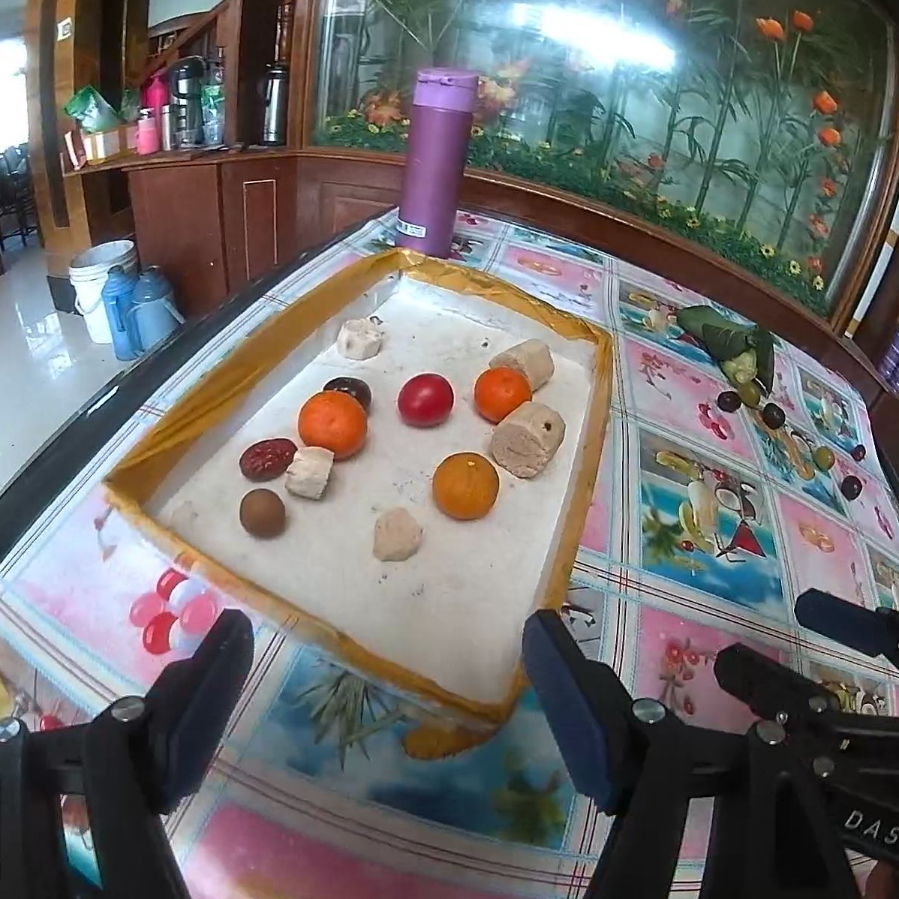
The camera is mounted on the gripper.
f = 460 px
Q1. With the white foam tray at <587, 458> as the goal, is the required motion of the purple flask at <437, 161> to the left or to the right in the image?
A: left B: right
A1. B

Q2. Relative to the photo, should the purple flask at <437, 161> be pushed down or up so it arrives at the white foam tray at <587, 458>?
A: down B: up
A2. A

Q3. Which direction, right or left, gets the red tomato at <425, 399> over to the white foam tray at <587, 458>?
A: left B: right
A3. B

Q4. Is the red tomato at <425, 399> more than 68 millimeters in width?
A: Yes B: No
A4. B

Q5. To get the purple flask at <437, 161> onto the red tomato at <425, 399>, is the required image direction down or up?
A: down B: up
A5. A

